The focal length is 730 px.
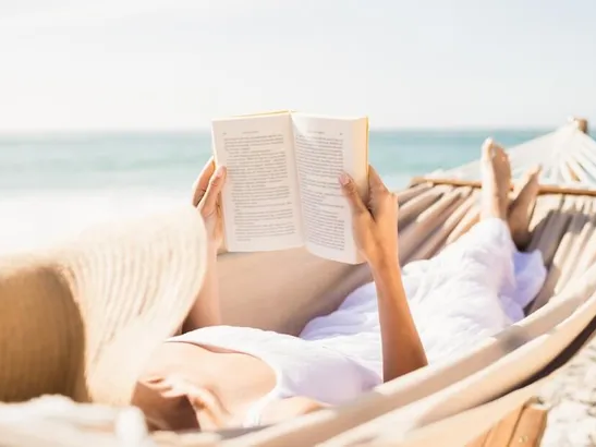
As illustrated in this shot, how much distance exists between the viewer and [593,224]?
71.6 inches

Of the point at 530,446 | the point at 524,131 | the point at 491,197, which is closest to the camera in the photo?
the point at 530,446

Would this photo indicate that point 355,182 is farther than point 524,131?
No

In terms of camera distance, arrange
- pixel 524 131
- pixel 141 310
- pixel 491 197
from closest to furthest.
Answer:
pixel 141 310, pixel 491 197, pixel 524 131

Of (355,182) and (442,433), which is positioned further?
(355,182)

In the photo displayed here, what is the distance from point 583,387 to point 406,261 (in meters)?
0.78

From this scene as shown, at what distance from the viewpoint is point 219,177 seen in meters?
1.11

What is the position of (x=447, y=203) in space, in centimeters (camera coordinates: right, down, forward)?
(42, -6, 205)

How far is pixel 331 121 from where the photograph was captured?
1.00 metres

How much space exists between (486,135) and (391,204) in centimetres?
1087

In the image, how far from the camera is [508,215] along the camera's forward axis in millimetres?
1866

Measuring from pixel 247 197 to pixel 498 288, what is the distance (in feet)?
2.45

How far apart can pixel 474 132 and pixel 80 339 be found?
37.4 ft

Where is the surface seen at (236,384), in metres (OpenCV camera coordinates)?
(-0.08, 0.21, 0.96)

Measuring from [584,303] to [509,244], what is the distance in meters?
0.67

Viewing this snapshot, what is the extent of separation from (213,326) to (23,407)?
2.58 feet

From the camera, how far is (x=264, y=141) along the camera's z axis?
110 cm

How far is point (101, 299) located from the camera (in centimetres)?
57

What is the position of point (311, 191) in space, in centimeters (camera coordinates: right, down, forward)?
(2, -5, 108)

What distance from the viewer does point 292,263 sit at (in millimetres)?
1558

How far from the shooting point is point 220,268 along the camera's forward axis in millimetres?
1404

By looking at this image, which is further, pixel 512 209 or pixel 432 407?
pixel 512 209

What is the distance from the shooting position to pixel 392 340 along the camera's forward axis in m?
1.05
